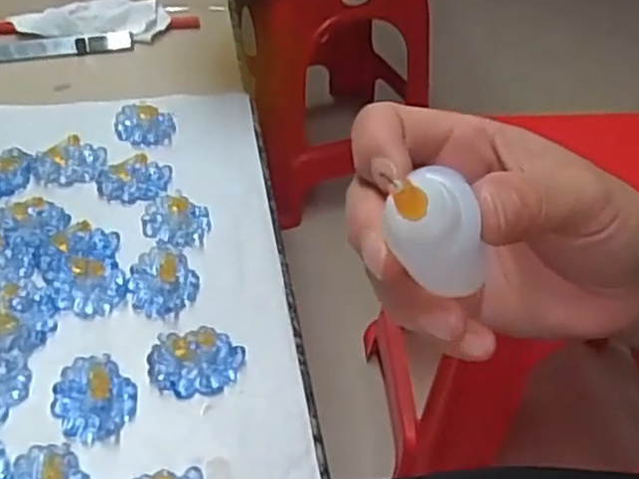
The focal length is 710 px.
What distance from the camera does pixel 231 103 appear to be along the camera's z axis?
0.428 m

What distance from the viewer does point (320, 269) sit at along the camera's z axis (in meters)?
1.401

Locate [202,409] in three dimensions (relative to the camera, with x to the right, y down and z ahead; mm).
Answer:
(-47, 68, 283)

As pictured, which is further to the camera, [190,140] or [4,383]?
[190,140]

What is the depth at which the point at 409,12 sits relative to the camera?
1210 millimetres

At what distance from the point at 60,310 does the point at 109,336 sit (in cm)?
2.6

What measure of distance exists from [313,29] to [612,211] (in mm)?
1095

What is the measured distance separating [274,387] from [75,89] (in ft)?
0.847

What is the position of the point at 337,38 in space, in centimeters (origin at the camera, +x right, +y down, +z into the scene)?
(3.8, -42.4, 148.7)

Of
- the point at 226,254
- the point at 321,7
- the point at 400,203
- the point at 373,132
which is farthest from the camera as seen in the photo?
the point at 321,7

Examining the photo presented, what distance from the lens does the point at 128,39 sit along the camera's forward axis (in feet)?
1.550

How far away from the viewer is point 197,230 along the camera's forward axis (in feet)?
1.140

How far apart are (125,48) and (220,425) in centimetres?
29.7

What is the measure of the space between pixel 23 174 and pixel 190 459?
7.58 inches

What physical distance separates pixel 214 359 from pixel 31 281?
9.4cm

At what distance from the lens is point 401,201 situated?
14.5cm

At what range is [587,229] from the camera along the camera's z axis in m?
0.206

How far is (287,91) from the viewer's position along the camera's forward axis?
1.402m

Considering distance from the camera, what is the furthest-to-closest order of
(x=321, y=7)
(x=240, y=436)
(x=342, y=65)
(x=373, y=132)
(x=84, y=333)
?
(x=342, y=65) → (x=321, y=7) → (x=84, y=333) → (x=240, y=436) → (x=373, y=132)

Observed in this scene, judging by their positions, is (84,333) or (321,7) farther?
(321,7)

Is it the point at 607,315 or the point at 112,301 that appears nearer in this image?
the point at 607,315

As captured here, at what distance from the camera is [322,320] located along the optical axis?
1.393m

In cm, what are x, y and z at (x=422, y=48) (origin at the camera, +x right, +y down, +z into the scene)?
(19.1, -35.4, 130.9)
